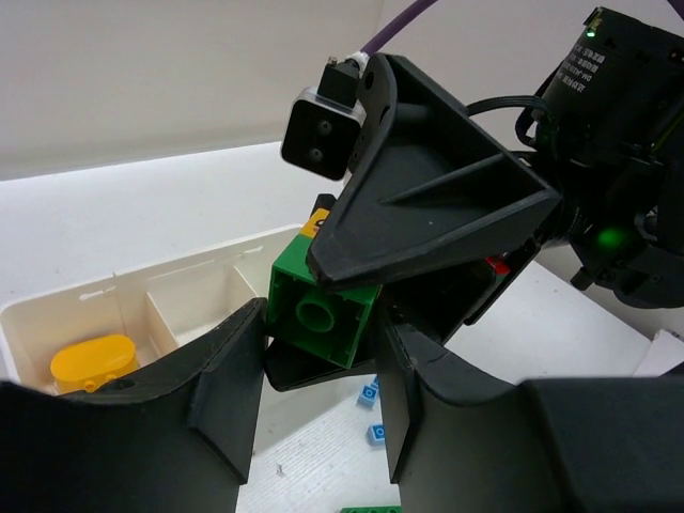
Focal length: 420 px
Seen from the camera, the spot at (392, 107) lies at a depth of 6.1 inches.
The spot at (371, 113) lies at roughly 6.8 inches from the camera.
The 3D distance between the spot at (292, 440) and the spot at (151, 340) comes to 6.6 inches.
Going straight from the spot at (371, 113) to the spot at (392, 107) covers 0.8 inches.
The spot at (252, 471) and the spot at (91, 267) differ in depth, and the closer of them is the spot at (252, 471).
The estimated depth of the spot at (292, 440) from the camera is 14.7 inches.
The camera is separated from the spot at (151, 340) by 15.9 inches.
